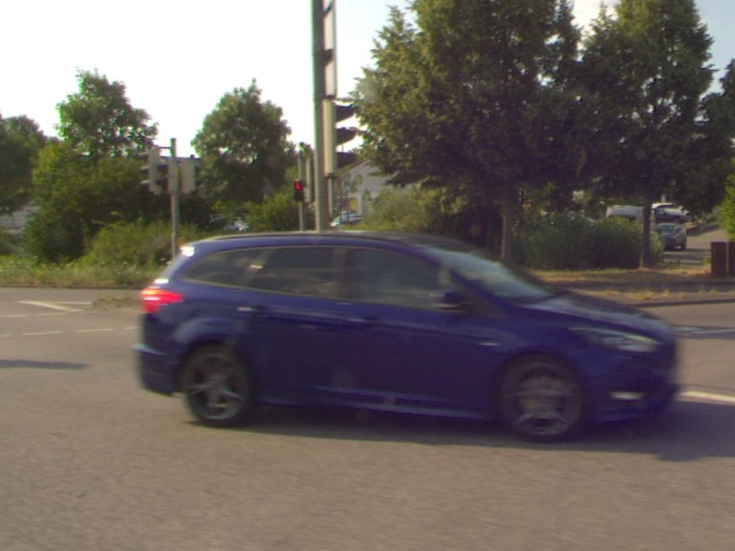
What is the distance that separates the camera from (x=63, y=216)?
114 ft

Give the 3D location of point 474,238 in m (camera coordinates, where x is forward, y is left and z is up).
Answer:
(33.36, -4.01, 1.32)

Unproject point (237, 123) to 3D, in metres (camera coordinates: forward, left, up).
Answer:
(47.52, 6.32, 7.48)

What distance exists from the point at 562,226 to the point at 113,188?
52.8ft

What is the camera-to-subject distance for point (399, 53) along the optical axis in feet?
81.8

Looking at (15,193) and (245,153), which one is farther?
(15,193)

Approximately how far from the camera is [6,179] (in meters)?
57.2

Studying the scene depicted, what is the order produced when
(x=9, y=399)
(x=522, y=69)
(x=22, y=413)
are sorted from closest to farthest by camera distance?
(x=22, y=413) < (x=9, y=399) < (x=522, y=69)

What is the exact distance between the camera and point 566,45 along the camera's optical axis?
24220 millimetres

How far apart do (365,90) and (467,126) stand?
3200 millimetres

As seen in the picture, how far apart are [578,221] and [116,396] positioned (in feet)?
83.0

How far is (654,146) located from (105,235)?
63.0ft

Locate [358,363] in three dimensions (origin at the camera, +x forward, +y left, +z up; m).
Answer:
(6.85, 0.04, -0.63)

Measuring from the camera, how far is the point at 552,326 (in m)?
6.33

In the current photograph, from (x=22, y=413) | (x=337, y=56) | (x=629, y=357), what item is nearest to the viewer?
(x=629, y=357)

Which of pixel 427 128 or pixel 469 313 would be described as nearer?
pixel 469 313

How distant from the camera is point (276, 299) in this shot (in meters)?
7.21

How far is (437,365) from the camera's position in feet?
21.6

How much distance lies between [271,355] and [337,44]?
8783 mm

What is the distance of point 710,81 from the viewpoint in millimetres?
25255

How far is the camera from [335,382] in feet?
22.8

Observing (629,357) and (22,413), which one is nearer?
(629,357)

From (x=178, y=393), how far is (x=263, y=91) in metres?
41.7
